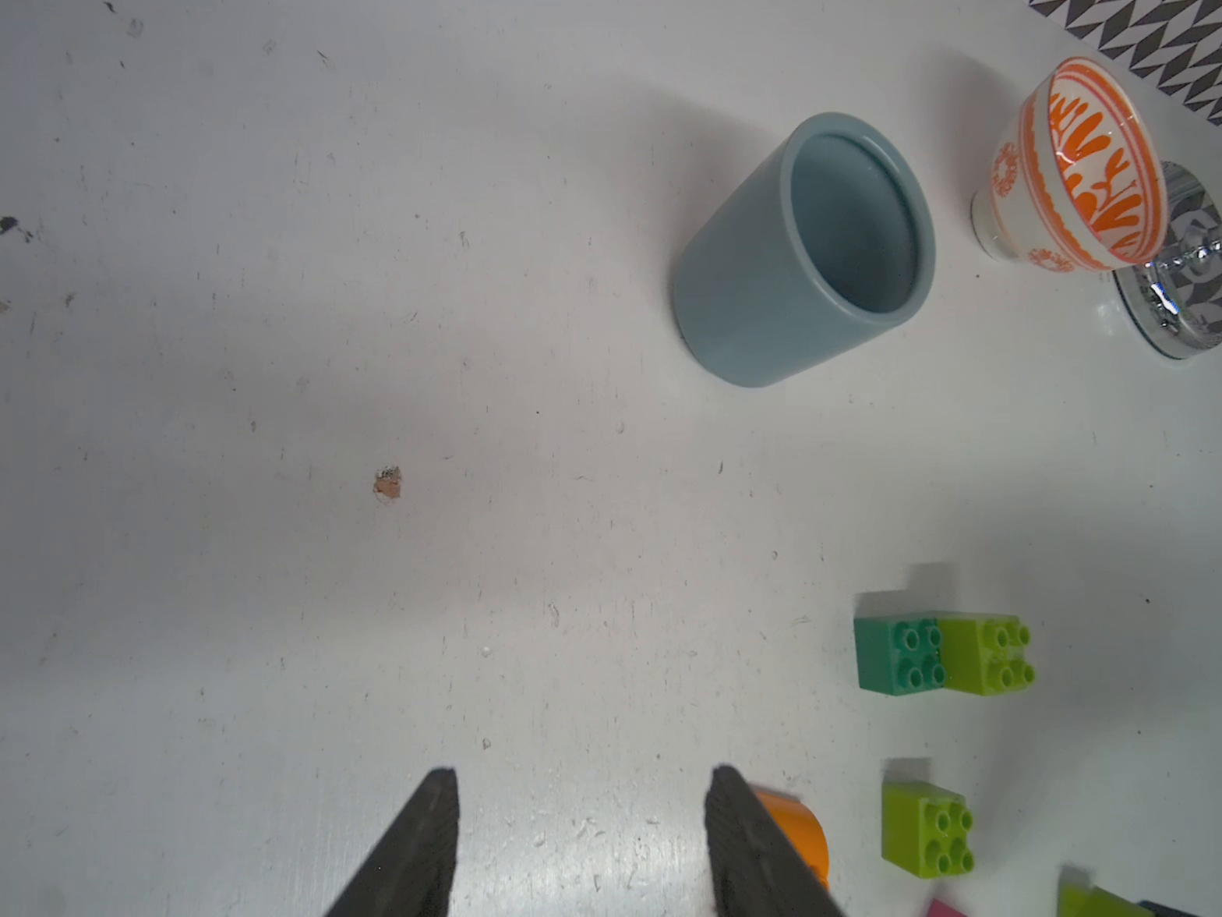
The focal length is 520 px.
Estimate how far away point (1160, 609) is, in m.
0.36
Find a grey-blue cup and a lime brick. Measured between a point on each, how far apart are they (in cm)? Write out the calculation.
Grey-blue cup: at (804, 268), depth ≈ 17.9 cm
Lime brick: at (924, 814), depth ≈ 24.1 cm
Gap in the image plane ≈ 22.7 cm
Depth gap = 24.1 - 17.9 = 6.2 cm
Straight-line distance = √(gap in the image plane² + depth gap²) = √(22.7² + 6.2²) = 23.5 cm
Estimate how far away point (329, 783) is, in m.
0.17
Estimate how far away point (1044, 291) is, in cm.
36.3
